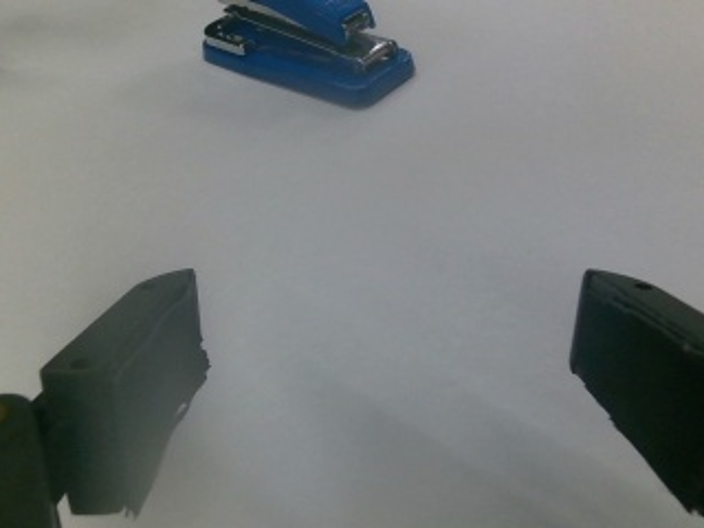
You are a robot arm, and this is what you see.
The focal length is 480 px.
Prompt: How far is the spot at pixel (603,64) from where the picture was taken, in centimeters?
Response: Looks like 24.3 centimeters.

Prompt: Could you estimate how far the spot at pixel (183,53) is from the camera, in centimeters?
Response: About 30.7 centimeters from the camera.

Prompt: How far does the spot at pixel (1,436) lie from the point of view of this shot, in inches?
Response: About 2.2 inches.

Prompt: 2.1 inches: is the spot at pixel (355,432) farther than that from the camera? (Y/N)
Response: Y

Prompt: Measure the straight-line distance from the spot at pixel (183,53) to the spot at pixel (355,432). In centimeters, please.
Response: Around 27.6 centimeters, point to point.

